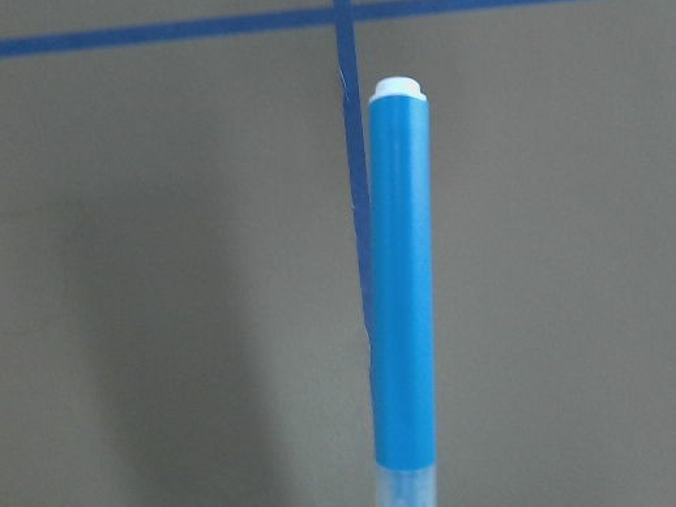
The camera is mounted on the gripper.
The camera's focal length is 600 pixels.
- sensor-to-blue pen @ <403, 301> distance (millimetres): 139
- depth reading for point <659, 365> (millimetres): 355
- point <269, 314> camera depth (millimetres): 349
- lens-to-point <26, 279> distance (millimetres): 346
